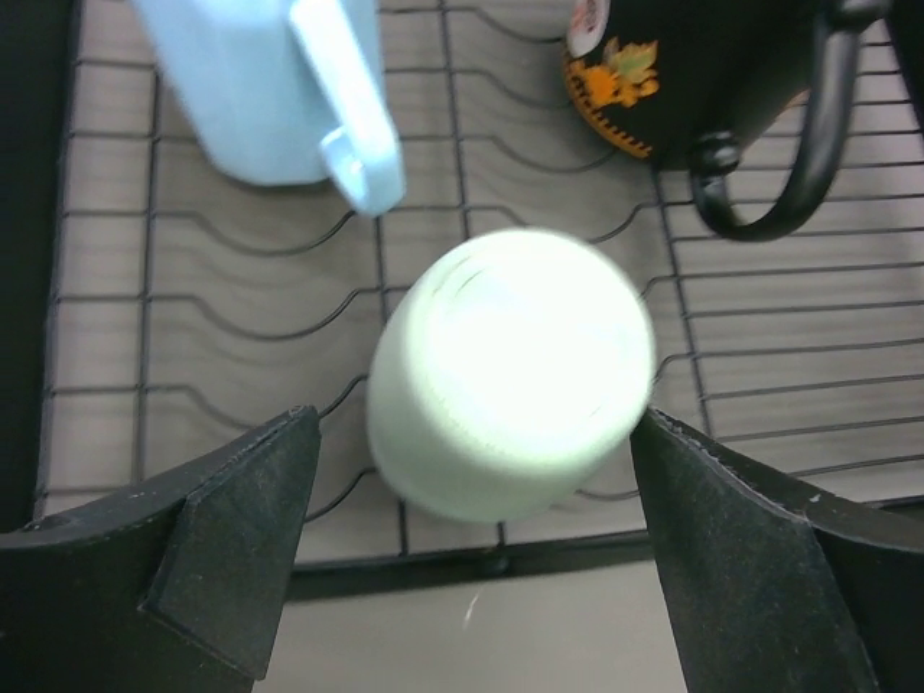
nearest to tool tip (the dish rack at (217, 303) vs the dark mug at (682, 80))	dish rack
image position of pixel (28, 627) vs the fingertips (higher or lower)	lower
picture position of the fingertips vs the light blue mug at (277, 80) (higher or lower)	lower
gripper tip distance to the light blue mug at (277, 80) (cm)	12.1
